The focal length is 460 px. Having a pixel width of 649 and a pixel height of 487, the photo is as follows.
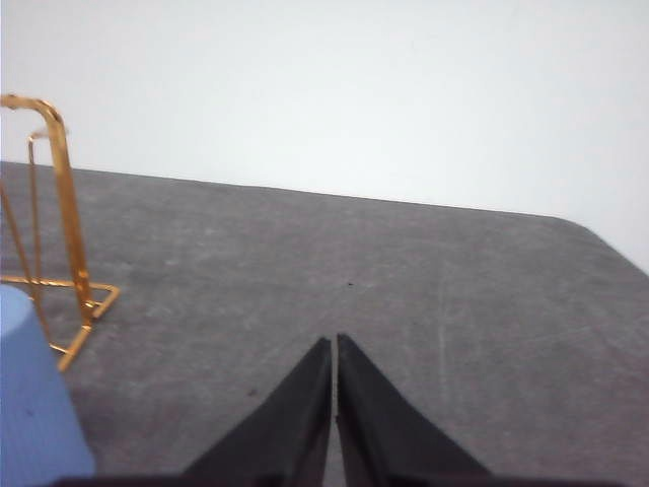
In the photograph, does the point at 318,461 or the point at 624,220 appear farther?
the point at 624,220

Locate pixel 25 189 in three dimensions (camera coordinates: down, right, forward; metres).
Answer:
(-0.071, -0.412, 0.617)

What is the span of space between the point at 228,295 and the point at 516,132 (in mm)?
503

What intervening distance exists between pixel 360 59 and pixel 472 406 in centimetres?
50.5

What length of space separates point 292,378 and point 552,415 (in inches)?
11.84

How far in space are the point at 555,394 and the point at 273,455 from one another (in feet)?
1.127

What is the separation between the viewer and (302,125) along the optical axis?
69.9cm

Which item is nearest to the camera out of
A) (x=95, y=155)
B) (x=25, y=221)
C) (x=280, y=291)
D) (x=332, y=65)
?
(x=280, y=291)

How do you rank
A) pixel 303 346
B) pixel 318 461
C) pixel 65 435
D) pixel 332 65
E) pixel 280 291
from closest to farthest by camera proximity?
pixel 318 461, pixel 65 435, pixel 303 346, pixel 280 291, pixel 332 65

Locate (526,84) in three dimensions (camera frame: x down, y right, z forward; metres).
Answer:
(-0.226, 0.278, 0.662)

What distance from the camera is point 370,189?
736mm

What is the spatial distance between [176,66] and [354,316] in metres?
0.477

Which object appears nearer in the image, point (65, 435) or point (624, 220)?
point (65, 435)

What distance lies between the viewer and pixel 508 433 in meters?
0.310

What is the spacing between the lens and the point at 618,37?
631mm

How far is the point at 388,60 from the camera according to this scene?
657mm

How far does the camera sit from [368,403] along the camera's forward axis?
86 mm

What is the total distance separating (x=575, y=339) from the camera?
1.394 ft

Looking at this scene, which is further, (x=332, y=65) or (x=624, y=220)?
(x=624, y=220)

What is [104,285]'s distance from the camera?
422mm

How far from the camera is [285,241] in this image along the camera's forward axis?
1.826 feet

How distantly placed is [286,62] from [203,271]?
0.354 meters

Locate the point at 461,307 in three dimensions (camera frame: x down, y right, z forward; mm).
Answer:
(65, 127, 455)
